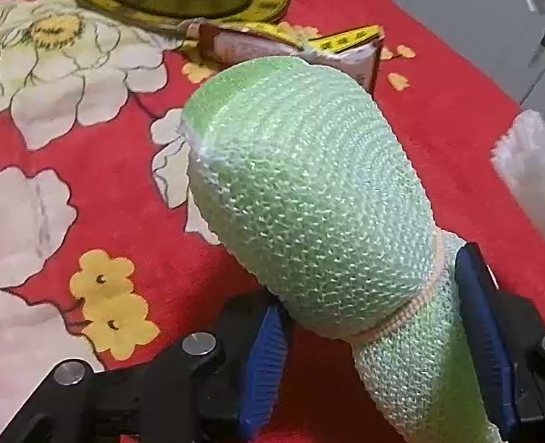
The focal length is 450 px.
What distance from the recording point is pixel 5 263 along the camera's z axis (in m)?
0.15

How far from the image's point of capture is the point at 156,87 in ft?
0.78

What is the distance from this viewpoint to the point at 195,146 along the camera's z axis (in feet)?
0.29

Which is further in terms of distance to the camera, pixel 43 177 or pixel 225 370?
pixel 43 177

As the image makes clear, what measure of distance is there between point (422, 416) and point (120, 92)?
0.21m

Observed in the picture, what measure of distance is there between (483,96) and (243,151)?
0.33 m

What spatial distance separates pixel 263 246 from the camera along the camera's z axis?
0.09m

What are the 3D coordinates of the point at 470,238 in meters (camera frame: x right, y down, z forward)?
(0.111, 0.012, 0.236)

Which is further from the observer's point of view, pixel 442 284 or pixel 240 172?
pixel 442 284

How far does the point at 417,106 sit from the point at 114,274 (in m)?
0.24

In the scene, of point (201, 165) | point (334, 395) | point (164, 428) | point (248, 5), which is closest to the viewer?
point (164, 428)

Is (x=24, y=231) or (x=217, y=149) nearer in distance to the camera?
(x=217, y=149)

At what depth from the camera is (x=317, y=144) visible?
0.290 ft

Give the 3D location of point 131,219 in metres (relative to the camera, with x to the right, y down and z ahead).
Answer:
(-0.061, 0.001, 0.186)

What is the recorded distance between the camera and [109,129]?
0.693 ft

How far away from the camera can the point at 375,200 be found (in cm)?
9.3

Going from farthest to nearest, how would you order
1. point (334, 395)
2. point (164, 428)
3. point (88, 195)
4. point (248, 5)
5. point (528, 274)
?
point (248, 5) → point (528, 274) → point (88, 195) → point (334, 395) → point (164, 428)

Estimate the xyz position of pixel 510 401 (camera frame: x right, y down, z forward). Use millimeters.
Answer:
(38, 32, 63)

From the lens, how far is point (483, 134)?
0.30 meters

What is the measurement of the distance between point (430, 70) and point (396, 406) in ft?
1.01

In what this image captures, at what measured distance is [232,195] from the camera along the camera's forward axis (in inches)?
3.44

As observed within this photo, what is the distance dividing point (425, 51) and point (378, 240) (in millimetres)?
326

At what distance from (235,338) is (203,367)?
1.1 centimetres
